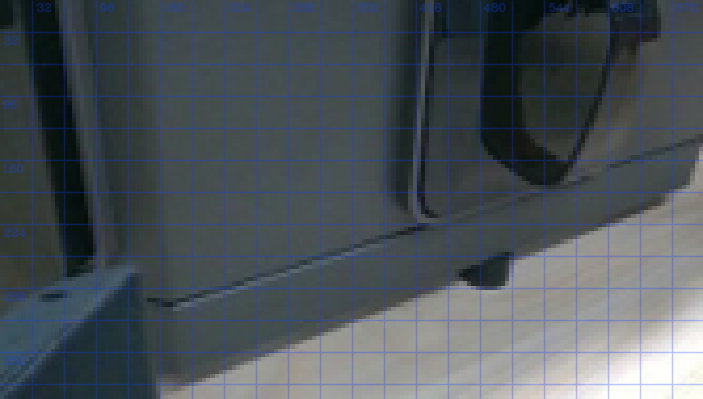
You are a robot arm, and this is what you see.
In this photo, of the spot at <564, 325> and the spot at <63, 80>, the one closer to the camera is the spot at <63, 80>.
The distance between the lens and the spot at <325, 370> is 17.9 centimetres.
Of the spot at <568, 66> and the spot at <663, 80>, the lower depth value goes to the spot at <568, 66>.
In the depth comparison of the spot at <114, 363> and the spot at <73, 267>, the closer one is the spot at <114, 363>.
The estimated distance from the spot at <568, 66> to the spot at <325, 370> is 9.1 centimetres.
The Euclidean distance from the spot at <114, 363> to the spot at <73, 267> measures 7.0 centimetres.
